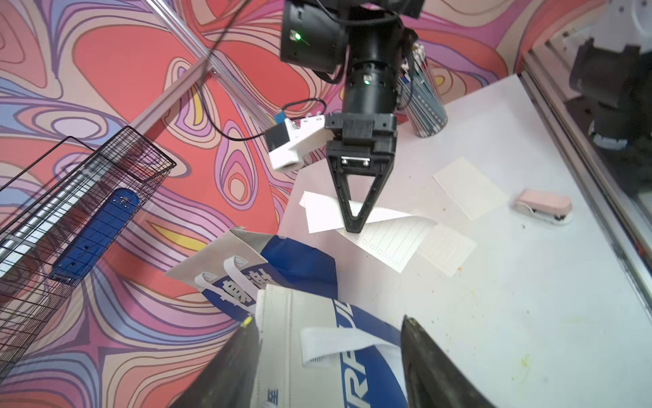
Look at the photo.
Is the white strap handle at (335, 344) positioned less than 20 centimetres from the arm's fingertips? Yes.
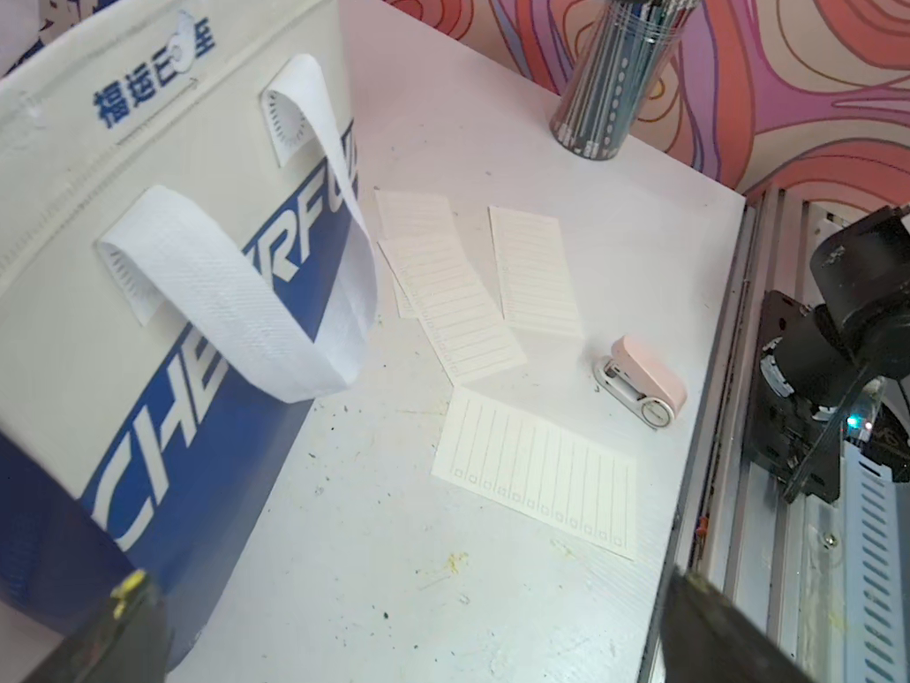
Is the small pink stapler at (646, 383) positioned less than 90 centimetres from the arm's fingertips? Yes.
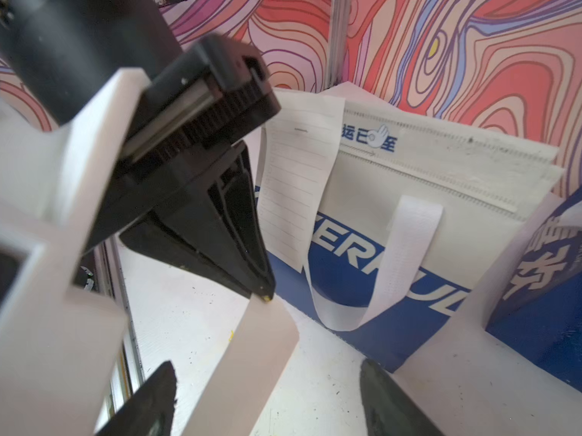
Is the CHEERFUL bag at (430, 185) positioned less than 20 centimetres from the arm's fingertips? Yes.
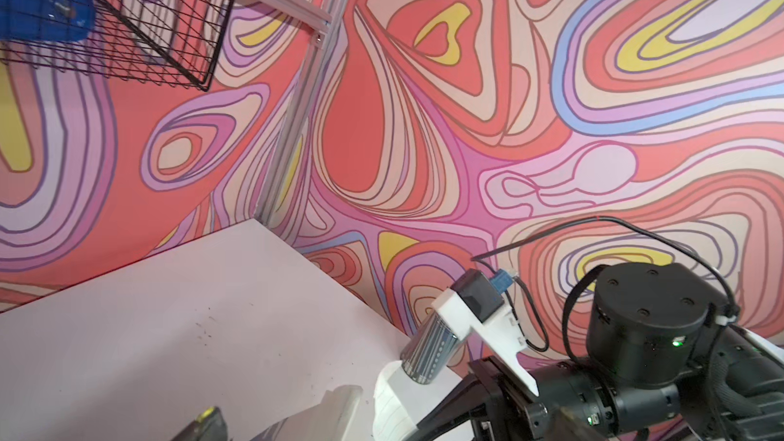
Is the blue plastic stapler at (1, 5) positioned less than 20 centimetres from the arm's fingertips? No.
